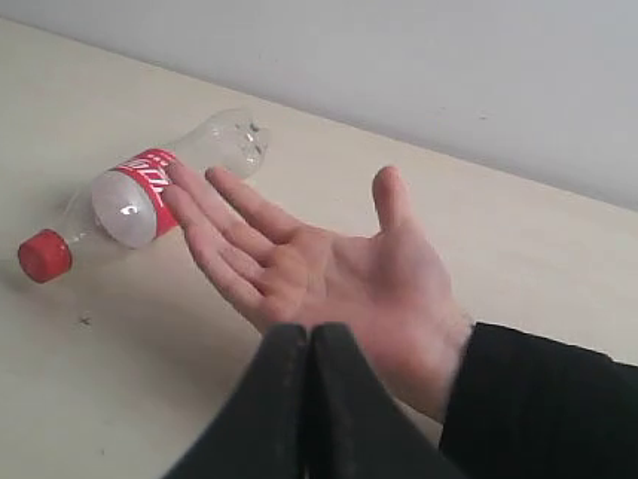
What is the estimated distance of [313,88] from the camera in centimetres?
75.6

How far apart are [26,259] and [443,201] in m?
0.353

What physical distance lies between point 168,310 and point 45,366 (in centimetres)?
8.6

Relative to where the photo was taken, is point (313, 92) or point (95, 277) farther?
point (313, 92)

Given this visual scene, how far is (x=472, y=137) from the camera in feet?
2.343

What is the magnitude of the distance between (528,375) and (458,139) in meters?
0.441

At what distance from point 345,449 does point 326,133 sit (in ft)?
2.189

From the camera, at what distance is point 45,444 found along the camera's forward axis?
0.407 m

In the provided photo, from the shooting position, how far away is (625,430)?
287 mm

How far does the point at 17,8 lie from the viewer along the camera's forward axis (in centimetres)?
86.4

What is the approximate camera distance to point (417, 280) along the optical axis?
0.341 meters

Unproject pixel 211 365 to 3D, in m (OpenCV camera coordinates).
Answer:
(-0.067, 0.078, 0.465)

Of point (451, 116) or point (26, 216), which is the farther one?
point (451, 116)

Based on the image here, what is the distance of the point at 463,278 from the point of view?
0.566m

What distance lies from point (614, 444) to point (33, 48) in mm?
754

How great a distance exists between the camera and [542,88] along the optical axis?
65.7cm

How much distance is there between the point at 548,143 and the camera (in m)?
0.686

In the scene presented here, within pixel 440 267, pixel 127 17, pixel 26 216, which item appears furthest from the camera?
pixel 127 17

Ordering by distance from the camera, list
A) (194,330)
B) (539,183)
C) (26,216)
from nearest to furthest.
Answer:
(194,330) → (26,216) → (539,183)

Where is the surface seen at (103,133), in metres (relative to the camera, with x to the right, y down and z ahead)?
(-0.204, -0.101, 0.685)

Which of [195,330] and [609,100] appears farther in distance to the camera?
[609,100]

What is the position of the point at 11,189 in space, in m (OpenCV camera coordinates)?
(-0.250, -0.041, 0.593)
